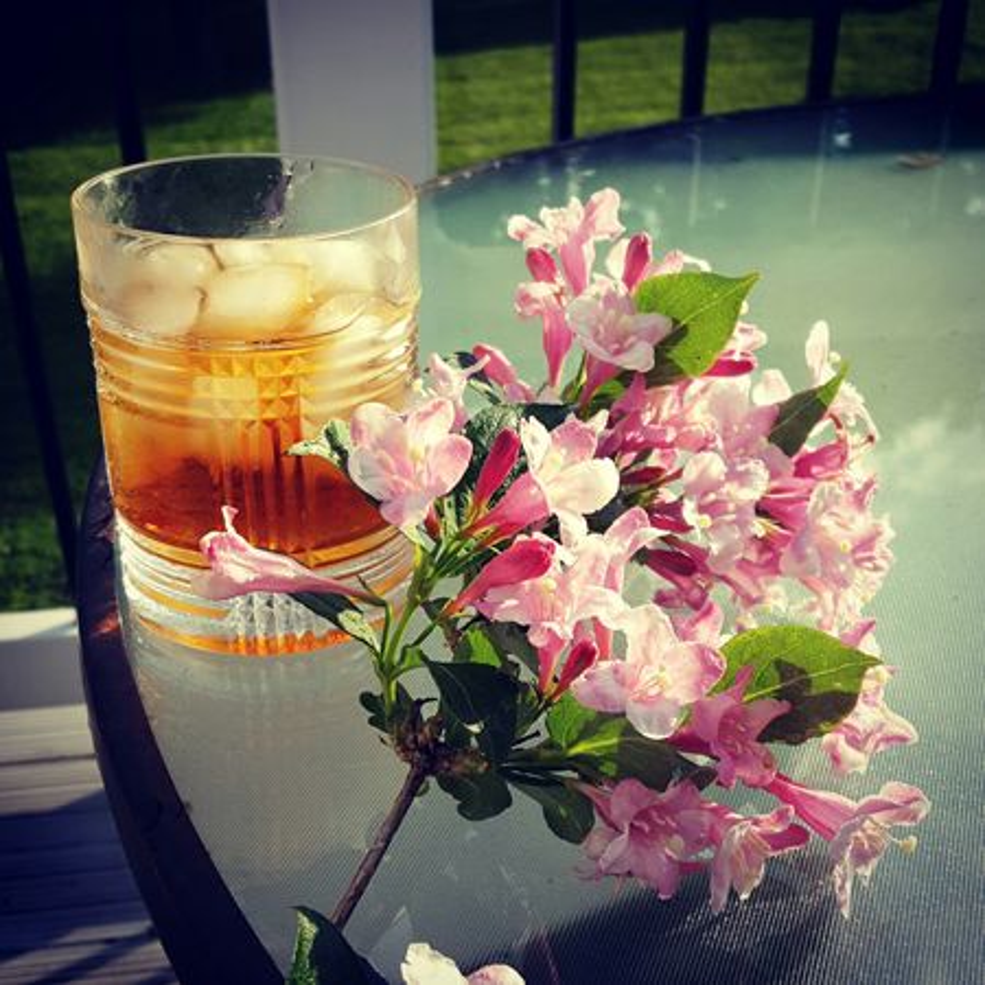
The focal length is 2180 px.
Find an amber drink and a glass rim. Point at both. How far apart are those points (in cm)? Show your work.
Amber drink: pixel (244, 371), depth ≈ 50.1 cm
Glass rim: pixel (149, 165), depth ≈ 54.0 cm
Offset across the image ≈ 6.0 cm
Depth offset = 54.0 − 50.1 = 3.9 cm
Total distance = √(offset across the image² + depth offset²) = √(6.0² + 3.9²) = 7.2 cm
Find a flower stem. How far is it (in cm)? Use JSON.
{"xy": [379, 846], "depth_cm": 43.8}
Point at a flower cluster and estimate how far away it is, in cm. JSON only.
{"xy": [657, 517], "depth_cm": 47.8}
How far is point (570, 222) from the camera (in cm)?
50.6
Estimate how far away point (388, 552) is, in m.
0.53
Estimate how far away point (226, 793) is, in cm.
48.0
